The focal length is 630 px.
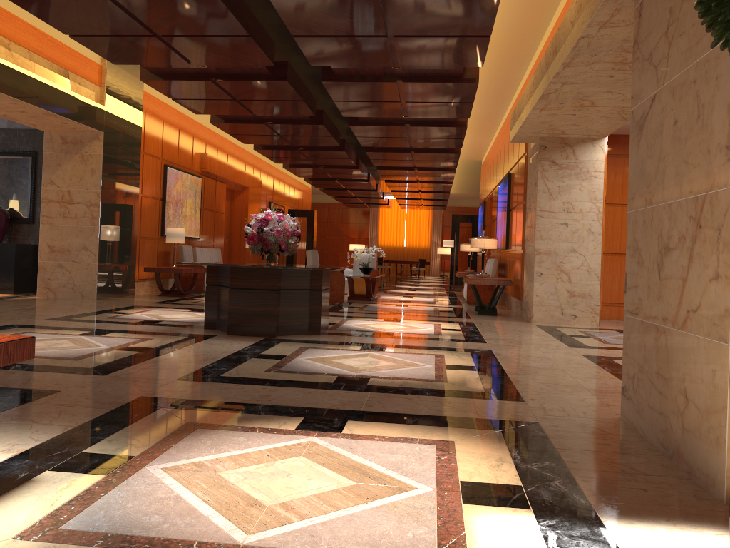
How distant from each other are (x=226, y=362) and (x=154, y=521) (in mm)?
2998

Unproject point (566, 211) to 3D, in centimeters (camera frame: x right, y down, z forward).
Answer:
(294, -54, 921)

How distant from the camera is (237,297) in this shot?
21.7ft

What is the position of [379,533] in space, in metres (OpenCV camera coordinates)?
(0.05, 0.90, 2.01)

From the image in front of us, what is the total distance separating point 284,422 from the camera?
3.29 metres

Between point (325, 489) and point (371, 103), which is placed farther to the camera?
point (371, 103)

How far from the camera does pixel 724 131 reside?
2.48 metres

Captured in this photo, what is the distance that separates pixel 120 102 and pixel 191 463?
9.54 metres

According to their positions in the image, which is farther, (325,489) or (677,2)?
(677,2)

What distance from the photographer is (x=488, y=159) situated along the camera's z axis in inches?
703

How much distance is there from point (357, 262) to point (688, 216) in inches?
468

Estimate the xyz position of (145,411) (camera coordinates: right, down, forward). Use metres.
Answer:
(-1.18, 0.87, 3.39)

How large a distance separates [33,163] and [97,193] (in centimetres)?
216

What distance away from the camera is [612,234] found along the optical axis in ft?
33.5

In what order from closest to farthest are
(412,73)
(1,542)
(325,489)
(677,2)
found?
1. (1,542)
2. (325,489)
3. (677,2)
4. (412,73)

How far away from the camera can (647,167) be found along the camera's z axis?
337cm

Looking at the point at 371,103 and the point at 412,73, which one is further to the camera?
the point at 371,103

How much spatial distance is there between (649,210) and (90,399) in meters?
3.25

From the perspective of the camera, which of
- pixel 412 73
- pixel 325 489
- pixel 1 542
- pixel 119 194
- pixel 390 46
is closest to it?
pixel 1 542

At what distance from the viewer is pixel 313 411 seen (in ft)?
11.6

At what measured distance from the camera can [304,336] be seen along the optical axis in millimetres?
6753

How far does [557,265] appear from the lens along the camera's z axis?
921 cm

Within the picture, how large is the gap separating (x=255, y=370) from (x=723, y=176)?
3.35 metres
